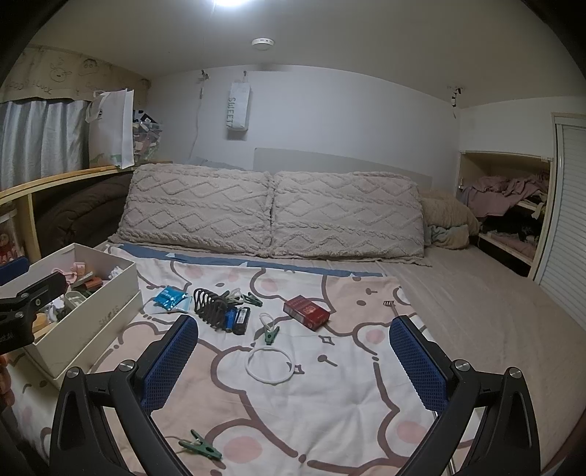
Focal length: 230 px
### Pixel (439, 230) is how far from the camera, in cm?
It's 103.2 cm away.

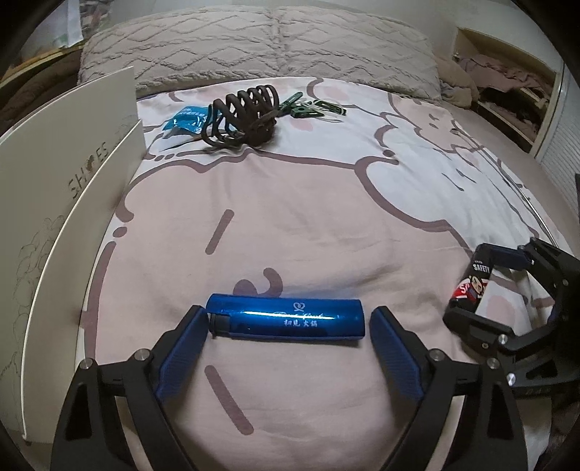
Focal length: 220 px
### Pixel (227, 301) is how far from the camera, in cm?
It's 10.7 cm away.

